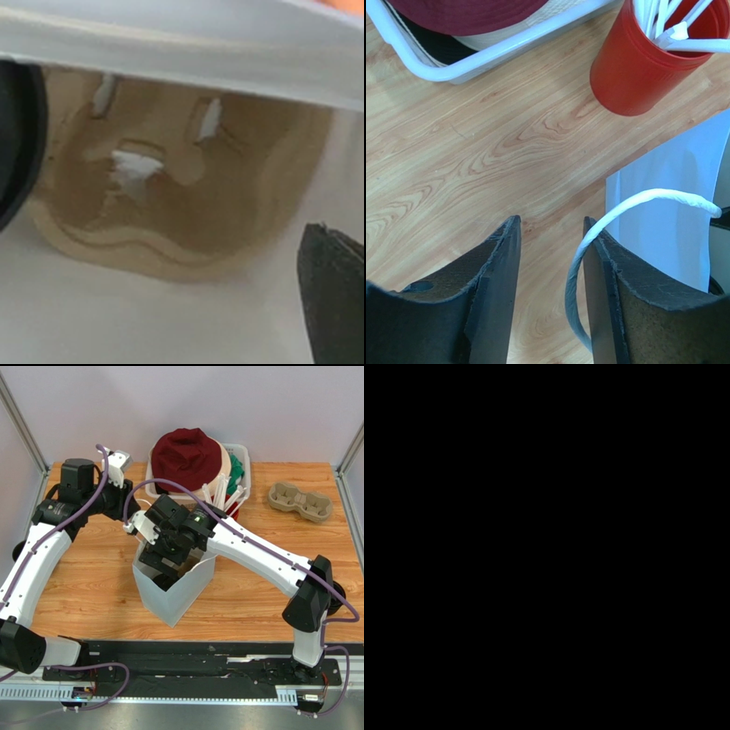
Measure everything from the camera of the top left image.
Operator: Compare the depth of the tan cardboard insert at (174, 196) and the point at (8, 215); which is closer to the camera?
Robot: Going with the point at (8, 215).
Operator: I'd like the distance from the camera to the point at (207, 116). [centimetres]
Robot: Approximately 33.7 cm.
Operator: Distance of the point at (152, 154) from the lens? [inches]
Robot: Estimated at 13.3 in.
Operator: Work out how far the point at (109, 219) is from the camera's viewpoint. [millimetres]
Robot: Close to 316 mm.
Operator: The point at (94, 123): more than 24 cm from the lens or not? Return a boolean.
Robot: True
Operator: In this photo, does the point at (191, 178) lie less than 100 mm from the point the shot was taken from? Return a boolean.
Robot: False
